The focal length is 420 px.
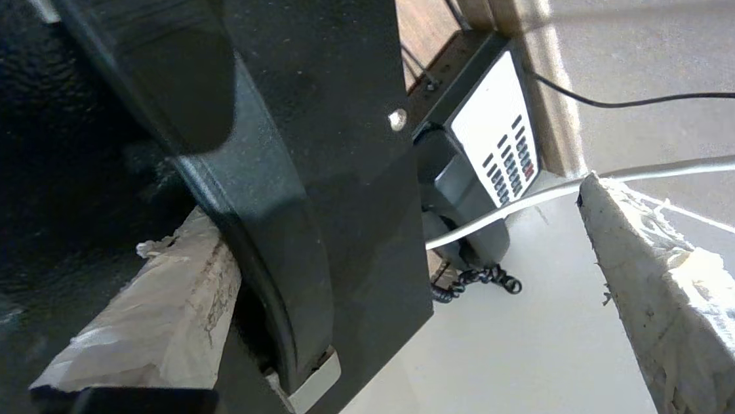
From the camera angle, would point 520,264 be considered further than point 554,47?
Yes

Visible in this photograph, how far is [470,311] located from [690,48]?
1.019 feet

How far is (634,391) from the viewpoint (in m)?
0.332

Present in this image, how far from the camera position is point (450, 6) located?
0.332 meters

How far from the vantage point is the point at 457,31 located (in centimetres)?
34.1

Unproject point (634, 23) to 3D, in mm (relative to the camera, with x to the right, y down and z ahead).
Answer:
(163, -112, 249)

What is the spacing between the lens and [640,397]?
32.8 cm

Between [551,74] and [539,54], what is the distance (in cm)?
2.4

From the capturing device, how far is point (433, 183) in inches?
11.43

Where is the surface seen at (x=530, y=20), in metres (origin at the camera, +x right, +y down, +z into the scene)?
(0.121, -0.137, 0.305)

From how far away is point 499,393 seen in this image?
394mm

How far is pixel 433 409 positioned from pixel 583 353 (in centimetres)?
15.9

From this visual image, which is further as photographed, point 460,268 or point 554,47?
point 460,268

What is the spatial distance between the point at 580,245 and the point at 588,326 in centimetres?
8.4

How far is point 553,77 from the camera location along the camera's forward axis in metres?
0.341

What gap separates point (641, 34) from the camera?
25.1 cm

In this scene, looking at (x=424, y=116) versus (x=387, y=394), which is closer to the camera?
(x=424, y=116)

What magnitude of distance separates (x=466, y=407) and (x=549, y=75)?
318mm

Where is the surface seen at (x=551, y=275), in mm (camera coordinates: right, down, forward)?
(188, 70, 418)

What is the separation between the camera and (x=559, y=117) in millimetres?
378

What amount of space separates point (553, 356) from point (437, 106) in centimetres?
25.6
